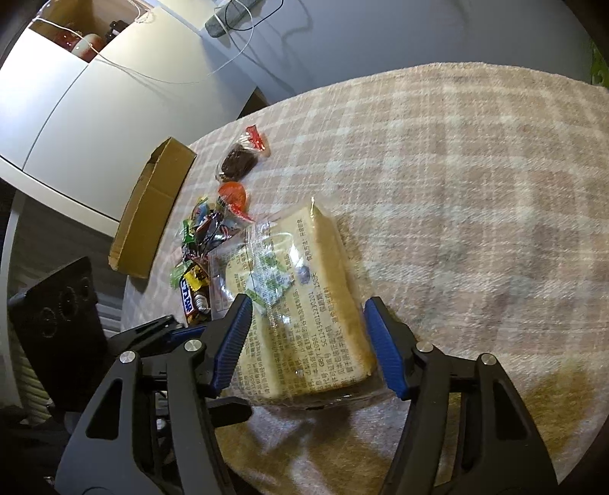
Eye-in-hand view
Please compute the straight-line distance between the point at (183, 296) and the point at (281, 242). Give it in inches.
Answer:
5.3in
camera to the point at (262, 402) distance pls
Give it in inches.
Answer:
3.7in
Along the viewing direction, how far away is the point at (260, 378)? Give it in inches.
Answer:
4.0in
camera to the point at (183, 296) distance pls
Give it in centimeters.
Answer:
19.4cm
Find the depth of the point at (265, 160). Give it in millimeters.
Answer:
230mm
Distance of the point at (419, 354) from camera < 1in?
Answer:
No
